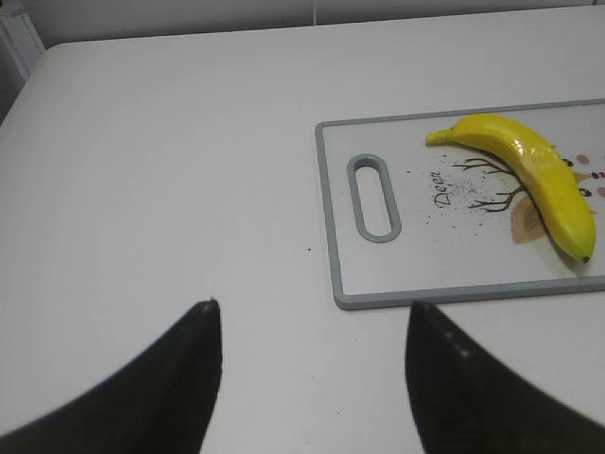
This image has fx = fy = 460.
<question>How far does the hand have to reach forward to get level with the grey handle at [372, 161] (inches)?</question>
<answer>14.2in.</answer>
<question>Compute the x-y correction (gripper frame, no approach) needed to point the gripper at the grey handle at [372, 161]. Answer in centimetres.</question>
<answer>Move the gripper 6.4cm right and 4.3cm down.</answer>
